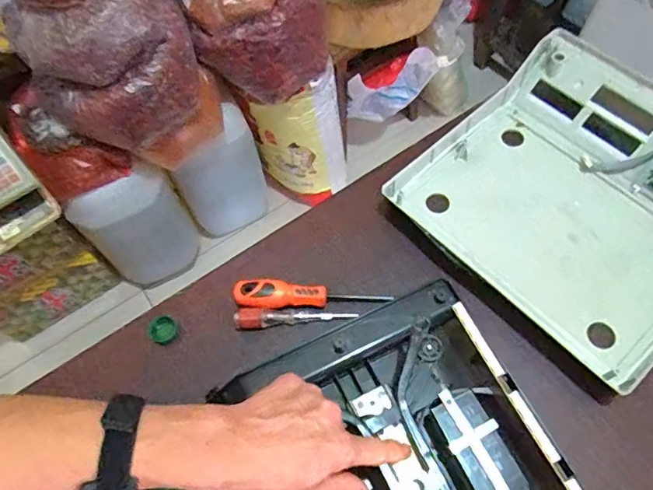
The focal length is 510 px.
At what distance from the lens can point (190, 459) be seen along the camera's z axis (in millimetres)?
356

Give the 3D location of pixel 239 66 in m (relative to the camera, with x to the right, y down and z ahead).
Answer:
(-0.185, -0.378, 1.091)

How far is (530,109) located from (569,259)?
22.3 centimetres

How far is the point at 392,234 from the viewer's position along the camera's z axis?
0.653 meters

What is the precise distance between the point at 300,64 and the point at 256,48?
97 millimetres

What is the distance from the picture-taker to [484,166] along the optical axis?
68.4 cm

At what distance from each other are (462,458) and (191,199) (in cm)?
103.3

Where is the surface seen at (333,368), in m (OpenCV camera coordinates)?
(0.007, 0.128, 0.536)

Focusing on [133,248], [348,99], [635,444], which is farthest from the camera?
[348,99]

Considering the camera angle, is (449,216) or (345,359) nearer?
(345,359)

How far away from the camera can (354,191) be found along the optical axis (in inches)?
26.32

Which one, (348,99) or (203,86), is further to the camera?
(348,99)

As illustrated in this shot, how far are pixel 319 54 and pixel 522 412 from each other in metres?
0.865

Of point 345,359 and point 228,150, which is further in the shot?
point 228,150

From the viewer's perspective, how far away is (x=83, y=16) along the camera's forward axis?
860 millimetres

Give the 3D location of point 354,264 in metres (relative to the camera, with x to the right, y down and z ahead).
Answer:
(0.035, 0.024, 0.653)

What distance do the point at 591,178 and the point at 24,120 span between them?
3.503 feet

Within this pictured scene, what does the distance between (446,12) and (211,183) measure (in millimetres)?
774

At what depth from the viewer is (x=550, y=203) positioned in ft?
2.166

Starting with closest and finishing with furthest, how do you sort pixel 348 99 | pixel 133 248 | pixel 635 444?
pixel 635 444 < pixel 133 248 < pixel 348 99

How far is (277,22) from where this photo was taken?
3.409ft

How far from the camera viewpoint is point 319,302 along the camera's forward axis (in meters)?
0.596

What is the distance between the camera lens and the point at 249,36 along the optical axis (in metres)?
1.041
